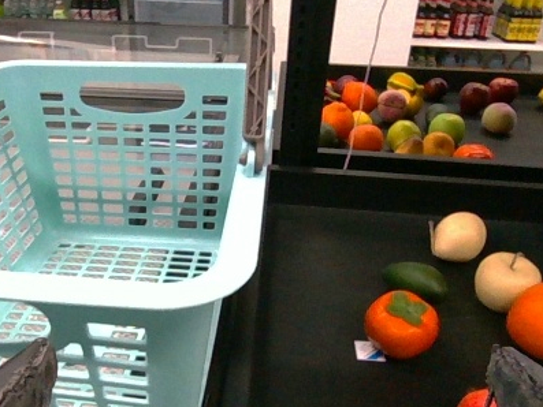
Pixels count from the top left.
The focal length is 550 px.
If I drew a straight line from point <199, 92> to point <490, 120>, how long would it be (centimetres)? 112 centimetres
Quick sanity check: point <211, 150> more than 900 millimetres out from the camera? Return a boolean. False
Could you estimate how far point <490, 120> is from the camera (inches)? 57 inches
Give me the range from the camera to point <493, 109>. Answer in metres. 1.45 metres
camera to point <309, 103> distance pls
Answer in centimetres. 96 centimetres
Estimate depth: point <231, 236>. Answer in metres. 0.25 metres
